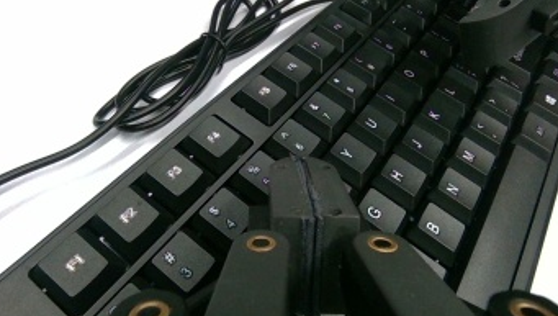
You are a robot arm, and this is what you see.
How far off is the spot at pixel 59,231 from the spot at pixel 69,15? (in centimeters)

13.0 centimeters

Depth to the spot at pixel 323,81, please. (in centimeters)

15.3 centimeters

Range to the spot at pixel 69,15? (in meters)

0.178 meters

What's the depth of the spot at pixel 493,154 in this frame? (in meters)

0.143 meters

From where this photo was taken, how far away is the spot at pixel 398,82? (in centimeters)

15.6 centimeters

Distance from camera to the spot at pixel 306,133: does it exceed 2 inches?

yes

